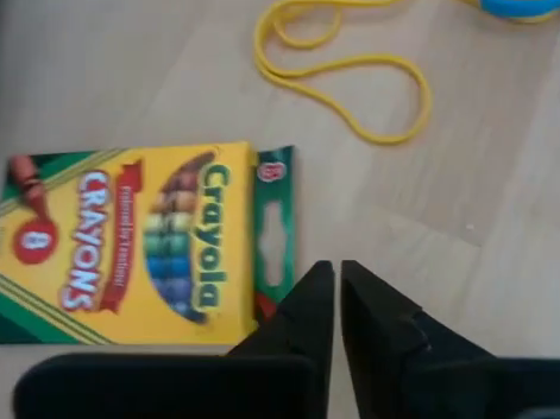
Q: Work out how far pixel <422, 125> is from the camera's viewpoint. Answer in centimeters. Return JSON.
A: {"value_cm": 14.3}
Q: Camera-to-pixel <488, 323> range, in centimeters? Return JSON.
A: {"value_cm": 12.2}
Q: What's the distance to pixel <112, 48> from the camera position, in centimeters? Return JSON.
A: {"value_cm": 17.5}
